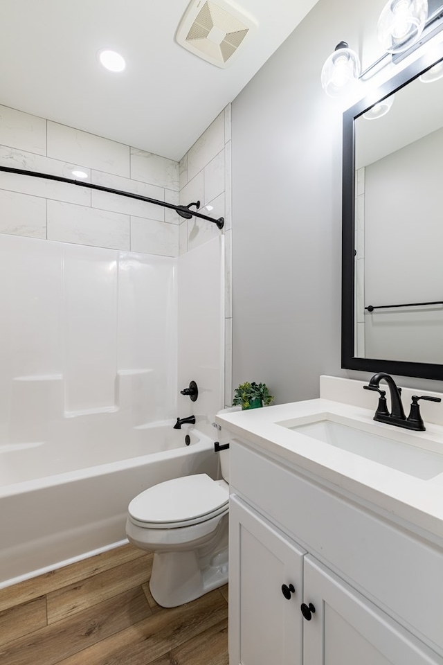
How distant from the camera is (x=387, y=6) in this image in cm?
95

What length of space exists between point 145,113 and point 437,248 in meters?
1.98

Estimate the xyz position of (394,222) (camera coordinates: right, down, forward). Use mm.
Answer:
(590, -377, 1044)

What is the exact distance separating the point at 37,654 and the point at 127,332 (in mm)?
1704

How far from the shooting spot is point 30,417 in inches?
78.8

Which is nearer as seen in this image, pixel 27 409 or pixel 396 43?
pixel 396 43

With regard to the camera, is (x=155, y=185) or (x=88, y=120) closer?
(x=88, y=120)

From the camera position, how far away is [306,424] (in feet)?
3.30

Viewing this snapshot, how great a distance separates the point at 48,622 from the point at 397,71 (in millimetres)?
2430

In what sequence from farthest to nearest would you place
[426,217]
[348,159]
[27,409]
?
1. [27,409]
2. [348,159]
3. [426,217]

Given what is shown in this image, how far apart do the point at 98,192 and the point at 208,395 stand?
168 centimetres

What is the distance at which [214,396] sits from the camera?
1.98 meters

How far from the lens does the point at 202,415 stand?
2102 millimetres

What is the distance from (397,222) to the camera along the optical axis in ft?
3.40

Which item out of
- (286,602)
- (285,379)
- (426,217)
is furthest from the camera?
(285,379)

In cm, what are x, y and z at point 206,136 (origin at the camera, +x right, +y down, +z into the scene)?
(-11, -139, 217)

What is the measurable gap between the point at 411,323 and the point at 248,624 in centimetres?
104

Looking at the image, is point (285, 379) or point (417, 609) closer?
point (417, 609)

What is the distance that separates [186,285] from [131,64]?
1323 millimetres

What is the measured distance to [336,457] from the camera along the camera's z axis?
0.67m

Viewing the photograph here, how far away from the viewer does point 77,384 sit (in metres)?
2.16

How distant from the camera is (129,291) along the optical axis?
2365 millimetres

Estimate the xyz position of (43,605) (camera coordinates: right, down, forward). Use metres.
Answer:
(-0.76, 1.17, 1.32)
